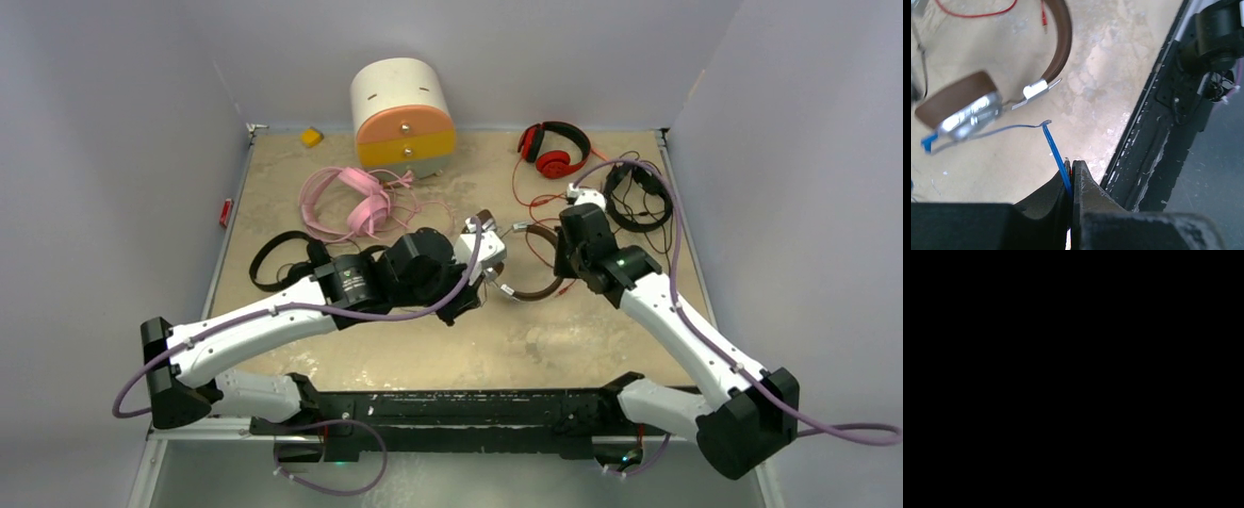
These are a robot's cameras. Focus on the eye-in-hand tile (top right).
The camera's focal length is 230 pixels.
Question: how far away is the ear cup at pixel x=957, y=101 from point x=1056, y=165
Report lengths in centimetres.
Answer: Roughly 21.7 cm in a straight line.

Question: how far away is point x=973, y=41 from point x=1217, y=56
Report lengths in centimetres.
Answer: Roughly 38.3 cm in a straight line.

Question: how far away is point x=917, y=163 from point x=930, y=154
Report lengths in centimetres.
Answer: Roughly 2.3 cm in a straight line.

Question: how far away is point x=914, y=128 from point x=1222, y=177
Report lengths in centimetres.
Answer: Roughly 53.5 cm in a straight line.

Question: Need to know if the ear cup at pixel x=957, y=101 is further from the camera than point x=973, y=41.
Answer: no

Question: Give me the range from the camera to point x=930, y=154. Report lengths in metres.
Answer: Depth: 0.364 m.

